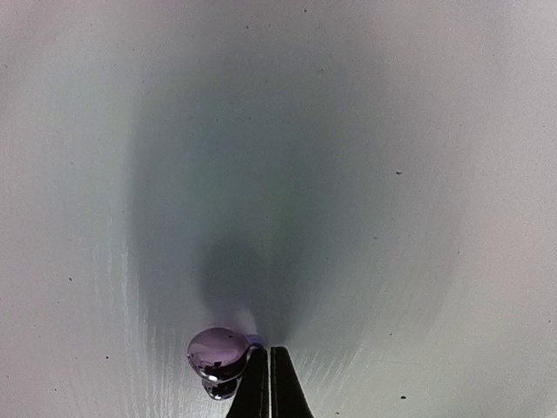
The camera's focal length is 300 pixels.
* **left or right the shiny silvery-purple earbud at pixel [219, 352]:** Left
